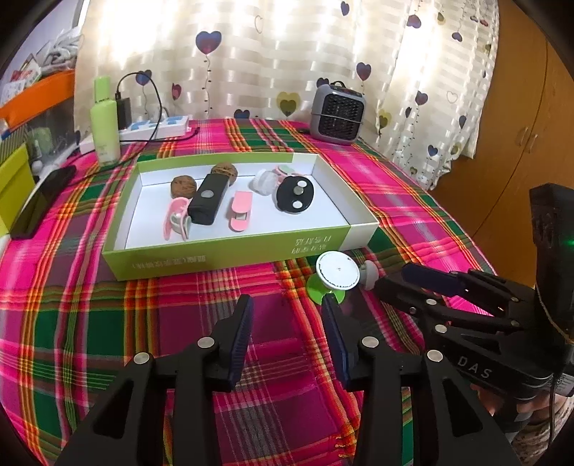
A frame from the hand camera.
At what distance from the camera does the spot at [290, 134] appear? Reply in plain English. Looks like 44.5 cm.
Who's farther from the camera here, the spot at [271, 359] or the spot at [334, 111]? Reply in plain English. Probably the spot at [334, 111].
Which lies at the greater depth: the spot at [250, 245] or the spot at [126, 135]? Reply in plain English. Farther: the spot at [126, 135]
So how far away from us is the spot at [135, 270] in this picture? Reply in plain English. It's about 13.9 cm away.
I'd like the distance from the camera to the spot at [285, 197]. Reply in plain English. 23.4 cm, roughly.
